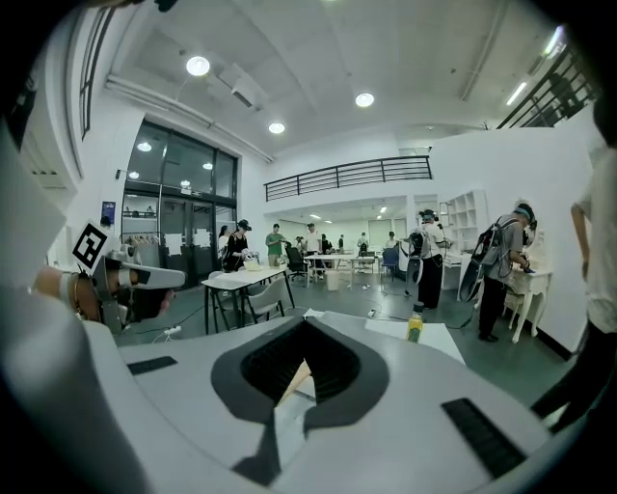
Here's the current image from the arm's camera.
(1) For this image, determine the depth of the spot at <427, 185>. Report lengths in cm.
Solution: 352.9 centimetres
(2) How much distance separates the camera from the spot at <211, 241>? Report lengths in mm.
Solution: 4310 millimetres
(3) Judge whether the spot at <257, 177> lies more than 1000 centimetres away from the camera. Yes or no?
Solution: no
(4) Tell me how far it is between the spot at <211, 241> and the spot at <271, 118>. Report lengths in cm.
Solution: 507.7 centimetres
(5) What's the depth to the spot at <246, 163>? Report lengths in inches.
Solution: 207.9 inches
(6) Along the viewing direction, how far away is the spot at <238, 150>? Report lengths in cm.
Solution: 487.2 centimetres
